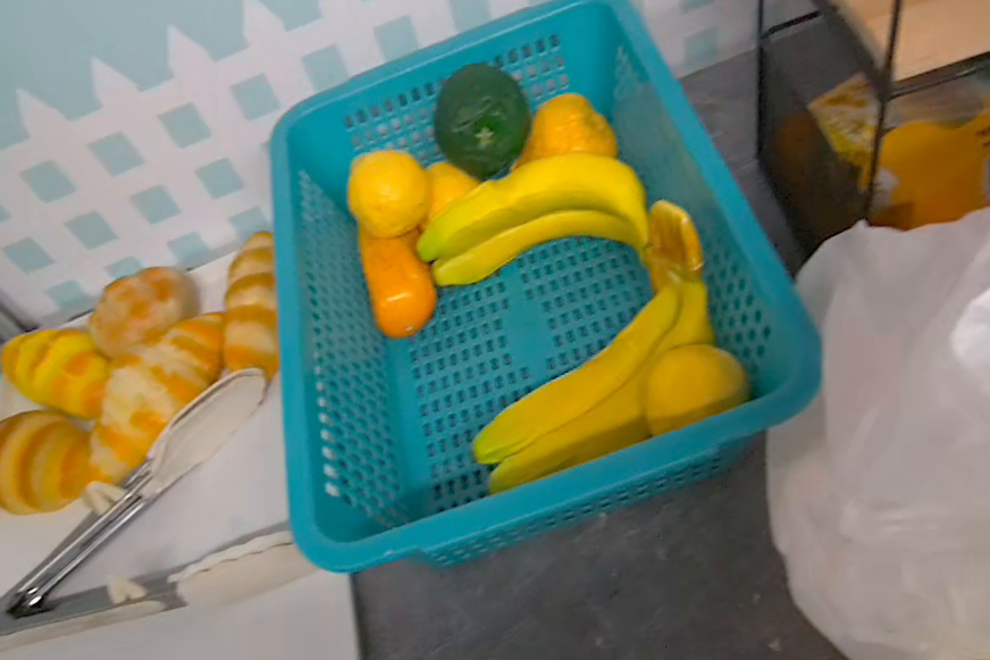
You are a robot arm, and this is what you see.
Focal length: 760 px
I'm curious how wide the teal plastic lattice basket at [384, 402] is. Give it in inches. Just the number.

10.3

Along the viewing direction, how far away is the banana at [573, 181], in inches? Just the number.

19.8

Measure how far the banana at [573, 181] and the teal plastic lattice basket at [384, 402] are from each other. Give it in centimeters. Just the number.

18.5

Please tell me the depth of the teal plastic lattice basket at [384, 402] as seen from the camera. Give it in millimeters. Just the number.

503

